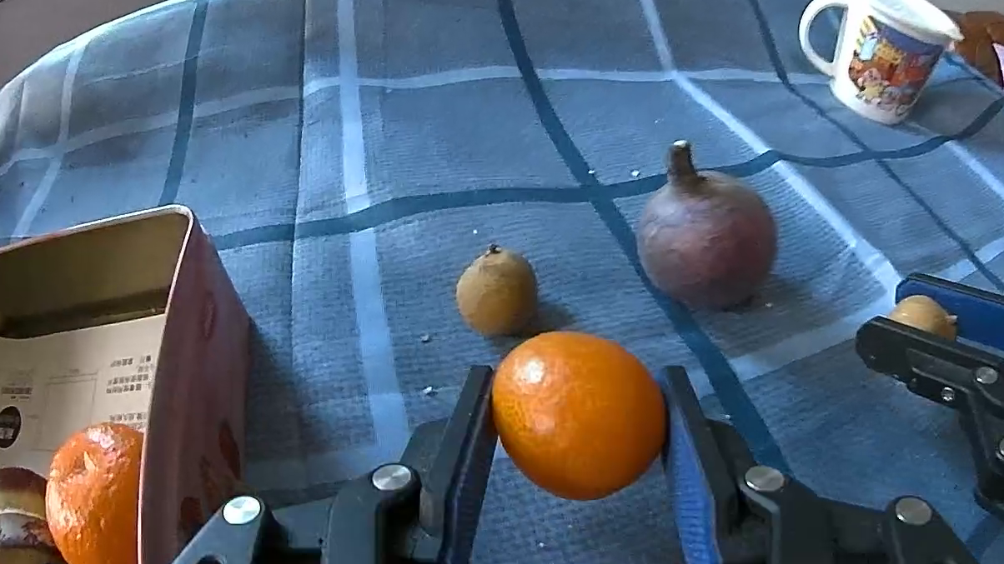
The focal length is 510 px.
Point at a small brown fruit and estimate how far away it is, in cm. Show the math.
Pixel: (494, 292)
Opposite edges: (494, 244), (499, 336)
Size in pixels = √((499 − 494)² + (336 − 244)²) = 92 px
Physical size ≈ 2.9 cm
Depth = focal length × physical size ÷ size in pixels = 510 × 2.9 ÷ 92 = 16.1 cm
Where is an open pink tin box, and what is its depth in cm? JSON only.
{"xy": [176, 341], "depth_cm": 9.6}
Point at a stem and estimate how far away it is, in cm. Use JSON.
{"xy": [683, 165], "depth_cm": 16.1}
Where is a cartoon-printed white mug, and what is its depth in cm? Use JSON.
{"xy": [885, 49], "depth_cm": 29.9}
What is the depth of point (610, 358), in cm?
10.3
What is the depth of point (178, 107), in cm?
22.1
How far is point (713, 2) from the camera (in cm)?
35.2
